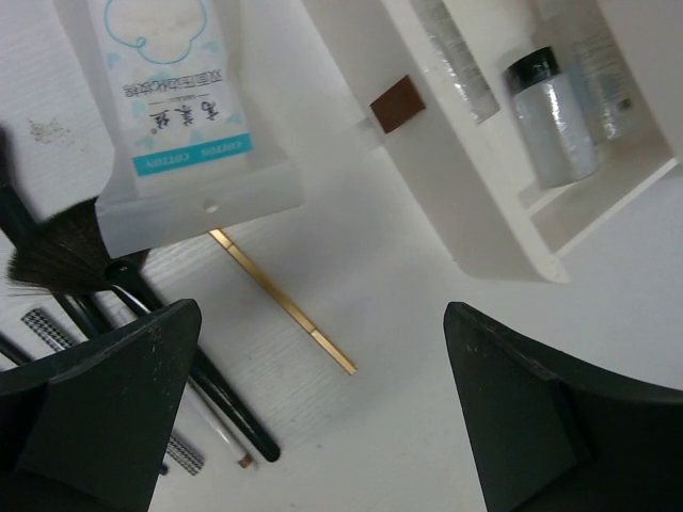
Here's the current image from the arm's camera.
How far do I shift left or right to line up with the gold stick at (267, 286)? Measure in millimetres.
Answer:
left by 38
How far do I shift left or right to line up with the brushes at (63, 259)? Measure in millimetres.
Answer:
left by 135
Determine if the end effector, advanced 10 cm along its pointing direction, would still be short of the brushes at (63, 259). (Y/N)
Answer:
N
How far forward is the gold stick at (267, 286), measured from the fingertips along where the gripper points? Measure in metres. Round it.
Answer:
0.07
